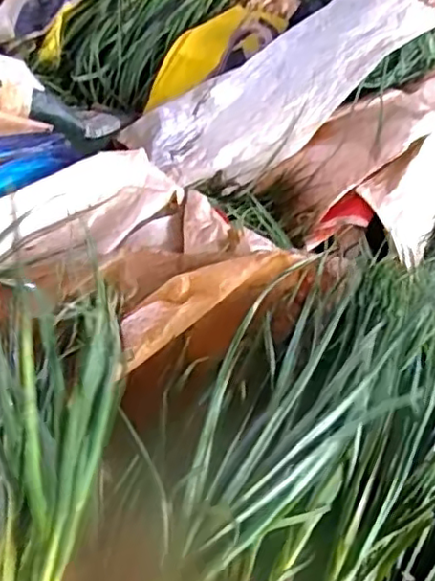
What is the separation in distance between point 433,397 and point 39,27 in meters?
1.237

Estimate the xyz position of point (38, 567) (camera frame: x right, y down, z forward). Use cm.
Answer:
(-11.1, 17.2, 37.7)

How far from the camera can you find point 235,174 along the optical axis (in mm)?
1167

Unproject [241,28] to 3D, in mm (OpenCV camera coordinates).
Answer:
(51, -574, 1451)

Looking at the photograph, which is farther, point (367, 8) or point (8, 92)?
point (367, 8)

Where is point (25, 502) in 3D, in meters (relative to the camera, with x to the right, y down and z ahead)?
(-0.130, 0.143, 0.414)

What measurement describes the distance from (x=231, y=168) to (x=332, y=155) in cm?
17.7

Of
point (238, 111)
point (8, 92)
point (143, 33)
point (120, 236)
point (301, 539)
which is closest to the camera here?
point (301, 539)

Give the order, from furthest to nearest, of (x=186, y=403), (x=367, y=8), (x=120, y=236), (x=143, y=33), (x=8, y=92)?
(x=143, y=33)
(x=367, y=8)
(x=8, y=92)
(x=120, y=236)
(x=186, y=403)

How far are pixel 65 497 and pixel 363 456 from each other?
27.0 centimetres

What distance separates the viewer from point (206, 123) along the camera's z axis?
3.883 feet

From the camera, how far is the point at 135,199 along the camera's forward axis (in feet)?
2.923

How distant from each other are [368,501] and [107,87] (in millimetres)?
1088

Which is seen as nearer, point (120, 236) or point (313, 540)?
point (313, 540)

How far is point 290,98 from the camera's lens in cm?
116.8

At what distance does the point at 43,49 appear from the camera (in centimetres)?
137.6

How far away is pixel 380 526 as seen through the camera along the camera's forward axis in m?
0.532

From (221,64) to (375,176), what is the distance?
457 millimetres

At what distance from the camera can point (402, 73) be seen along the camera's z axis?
1230 mm

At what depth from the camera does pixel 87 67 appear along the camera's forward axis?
1382mm

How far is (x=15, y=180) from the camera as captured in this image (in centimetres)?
83.8

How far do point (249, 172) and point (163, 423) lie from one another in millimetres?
674

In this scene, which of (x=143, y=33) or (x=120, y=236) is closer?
(x=120, y=236)
